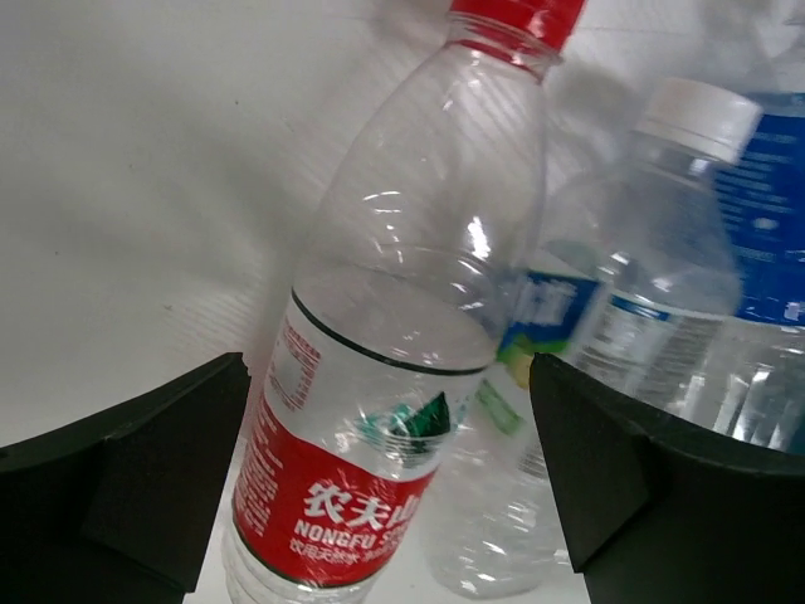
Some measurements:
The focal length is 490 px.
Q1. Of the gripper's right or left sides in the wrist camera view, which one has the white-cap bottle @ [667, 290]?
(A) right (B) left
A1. A

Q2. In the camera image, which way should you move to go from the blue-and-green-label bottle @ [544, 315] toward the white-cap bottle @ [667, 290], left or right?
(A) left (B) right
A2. B

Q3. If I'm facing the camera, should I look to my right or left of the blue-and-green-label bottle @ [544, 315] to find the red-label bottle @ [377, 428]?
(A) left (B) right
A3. B

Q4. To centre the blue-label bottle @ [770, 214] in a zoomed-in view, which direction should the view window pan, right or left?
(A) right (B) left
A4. A

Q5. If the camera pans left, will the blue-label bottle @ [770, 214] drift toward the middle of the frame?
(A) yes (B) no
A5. B

